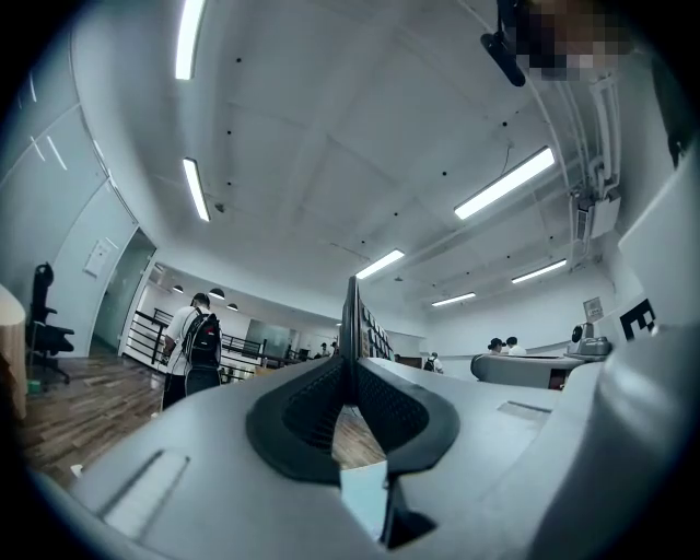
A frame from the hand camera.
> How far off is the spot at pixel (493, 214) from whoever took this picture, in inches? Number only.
86.4
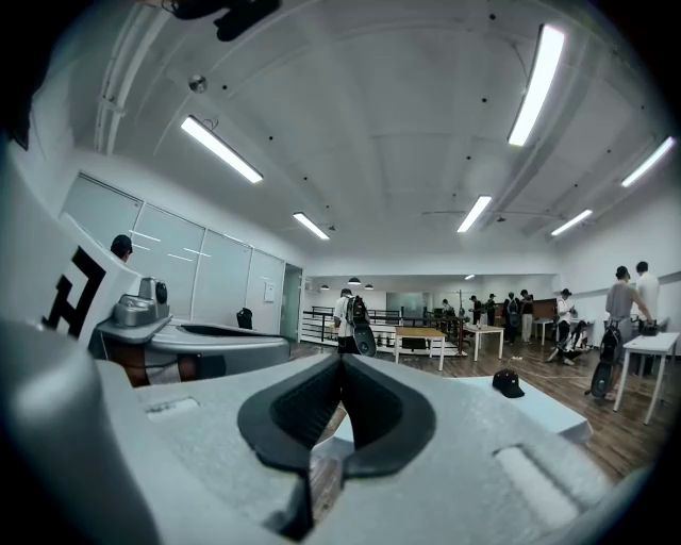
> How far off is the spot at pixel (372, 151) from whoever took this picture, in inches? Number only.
89.9
